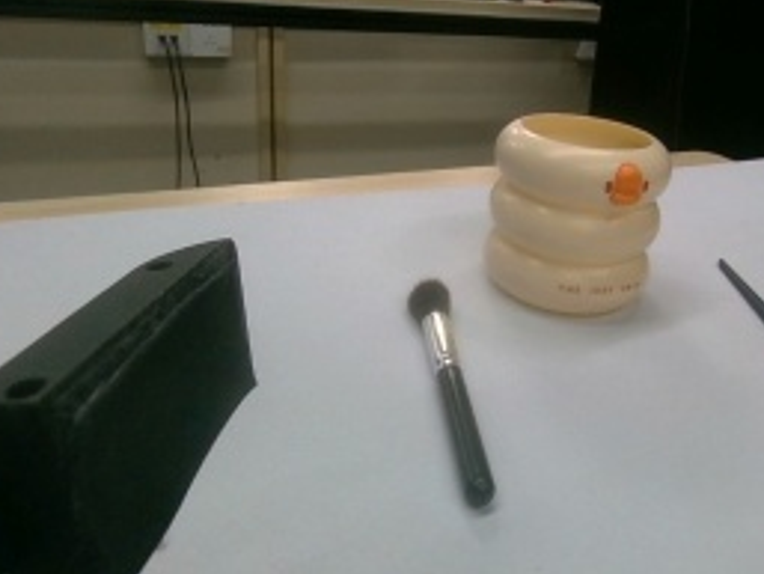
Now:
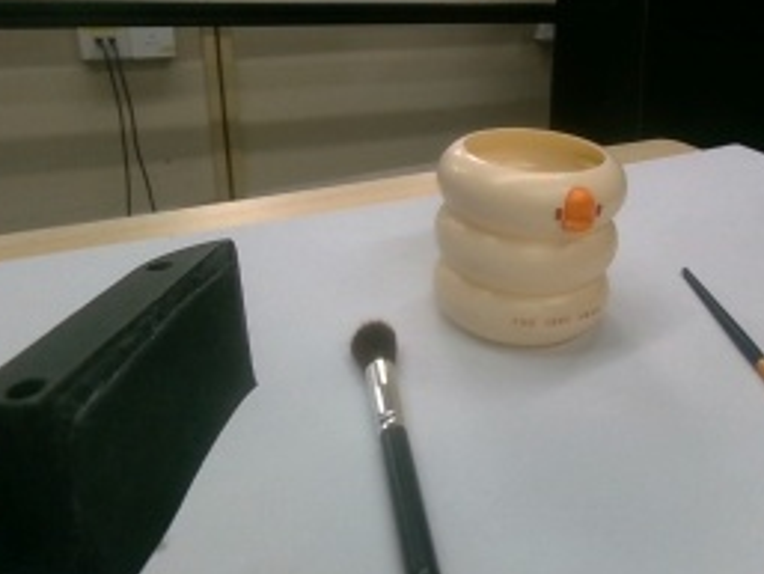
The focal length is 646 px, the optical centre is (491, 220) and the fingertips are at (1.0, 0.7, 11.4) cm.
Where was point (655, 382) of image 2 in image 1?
[692, 353]
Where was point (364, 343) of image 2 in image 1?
[421, 297]
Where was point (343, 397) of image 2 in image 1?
[399, 345]
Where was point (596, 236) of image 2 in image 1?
[640, 213]
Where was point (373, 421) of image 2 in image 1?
[430, 363]
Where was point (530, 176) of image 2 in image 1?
[583, 152]
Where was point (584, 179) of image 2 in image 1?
[633, 158]
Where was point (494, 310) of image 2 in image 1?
[543, 277]
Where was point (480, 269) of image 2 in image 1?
[531, 237]
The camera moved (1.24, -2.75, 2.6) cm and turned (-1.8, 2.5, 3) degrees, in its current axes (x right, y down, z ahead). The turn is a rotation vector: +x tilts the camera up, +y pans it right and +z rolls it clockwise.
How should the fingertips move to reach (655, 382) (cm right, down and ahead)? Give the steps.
In image 1: (692, 353)
Lens distortion: small
Corrected for the turn = (692, 353) rotated by (1.8, -2.5, -3) degrees = (666, 321)
Disparity in y = 321 - 382 = -61 px
Pixels from centre = 321 - 220 = 101 px
Depth = (focal length * move down - pixels from centre * move ahead) / disparity = (646 * (-2.75) - 101 * 2.6) / (-61) = (-1776.5 - 262.6) / (-61) = -2039.1 / (-61) = 33.4 cm
Right of the camera = (x - centre x) * depth / focal length = (655 - 491) * 33.4 / 646 = 8.5 cm
Down from the camera = (y - centre y) * depth / focal length = (382 - 220) * 33.4 / 646 = 8.4 cm
Offset = (right, down, depth) - fingertips = (8.5, 8.4, 33.4) - (1.0, 0.7, 11.4) = (7.5, 7.7, 22.0) cm
Between the fingers? no
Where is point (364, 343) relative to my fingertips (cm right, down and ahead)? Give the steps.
In image 1: (421, 297)
Lens distortion: small
Corrected for the turn = (421, 297) rotated by (1.8, -2.5, -3) degrees = (396, 281)
Disparity in y = 281 - 343 = -62 px
Pixels from centre = 281 - 220 = 61 px
Depth = (focal length * move down - pixels from centre * move ahead) / disparity = (646 * (-2.75) - 61 * 2.6) / (-62) = (-1776.5 - 158.6) / (-62) = -1935.1 / (-62) = 31.2 cm
Right of the camera = (x - centre x) * depth / focal length = (364 - 491) * 31.2 / 646 = -6.1 cm
Down from the camera = (y - centre y) * depth / focal length = (343 - 220) * 31.2 / 646 = 5.9 cm
Offset = (right, down, depth) - fingertips = (-6.1, 5.9, 31.2) - (1.0, 0.7, 11.4) = (-7.1, 5.2, 19.8) cm
Between the fingers? no
